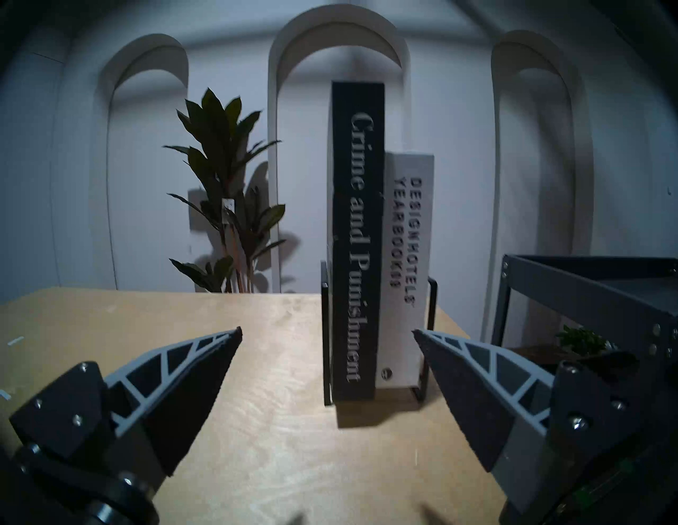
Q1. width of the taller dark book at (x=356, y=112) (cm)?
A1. 4.2cm

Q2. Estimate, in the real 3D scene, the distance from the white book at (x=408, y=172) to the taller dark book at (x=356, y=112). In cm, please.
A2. 6.4cm

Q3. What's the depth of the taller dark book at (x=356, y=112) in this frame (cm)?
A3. 18.5cm

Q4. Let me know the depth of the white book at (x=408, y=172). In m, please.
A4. 0.211m

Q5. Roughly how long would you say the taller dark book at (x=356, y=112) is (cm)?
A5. 26.5cm

